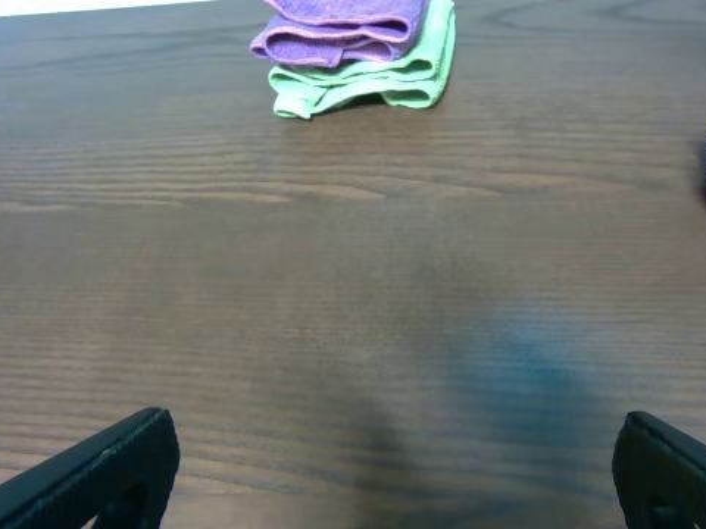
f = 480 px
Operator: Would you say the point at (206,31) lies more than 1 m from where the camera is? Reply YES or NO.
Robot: NO
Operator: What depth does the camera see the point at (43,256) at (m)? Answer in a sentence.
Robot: Measured from the camera, the point at (43,256) is 0.323 m away.
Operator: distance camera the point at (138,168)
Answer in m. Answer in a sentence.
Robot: In this image, the depth of the point at (138,168) is roughly 0.371 m.
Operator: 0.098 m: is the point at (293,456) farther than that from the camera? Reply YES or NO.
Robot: YES
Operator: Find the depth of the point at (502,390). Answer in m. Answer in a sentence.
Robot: The camera sees the point at (502,390) at a depth of 0.217 m.
